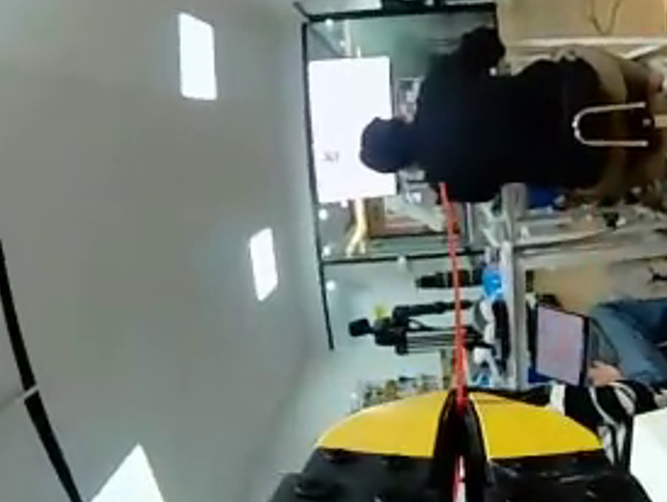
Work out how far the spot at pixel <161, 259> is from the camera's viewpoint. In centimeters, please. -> 315
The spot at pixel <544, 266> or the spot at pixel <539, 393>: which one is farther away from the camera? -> spot at pixel <544, 266>
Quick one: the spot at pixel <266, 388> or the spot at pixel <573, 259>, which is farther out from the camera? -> spot at pixel <266, 388>
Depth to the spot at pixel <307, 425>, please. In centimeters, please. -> 481
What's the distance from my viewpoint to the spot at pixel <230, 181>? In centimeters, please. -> 423
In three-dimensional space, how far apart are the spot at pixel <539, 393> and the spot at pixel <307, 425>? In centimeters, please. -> 399
